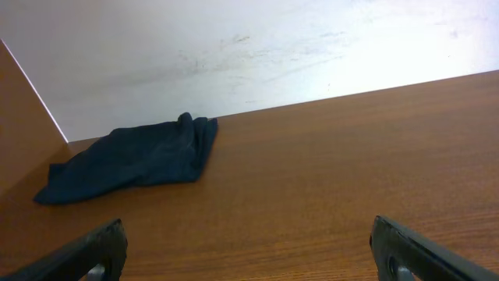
distance from fingertips to the dark blue garment at (153, 154) (inches):
17.0
